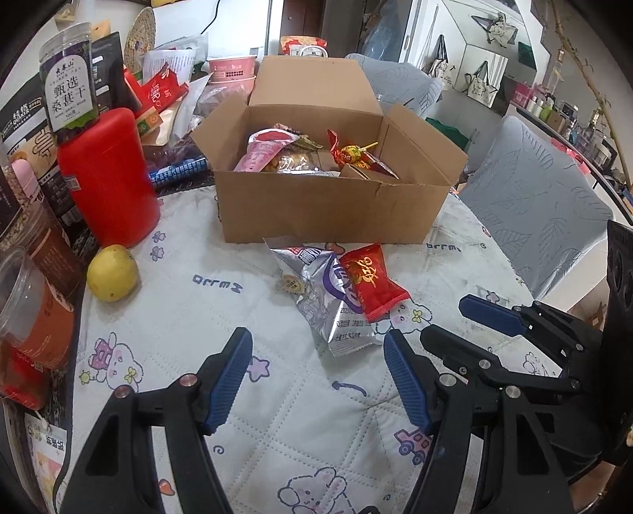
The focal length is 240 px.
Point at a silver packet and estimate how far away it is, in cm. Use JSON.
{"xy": [313, 273], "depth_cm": 18.8}
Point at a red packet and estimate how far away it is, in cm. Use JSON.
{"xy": [379, 293], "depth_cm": 20.7}
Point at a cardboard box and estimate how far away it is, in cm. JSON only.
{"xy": [313, 95], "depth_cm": 34.2}
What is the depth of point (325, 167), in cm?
35.8
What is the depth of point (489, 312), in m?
0.14
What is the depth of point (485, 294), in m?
0.24
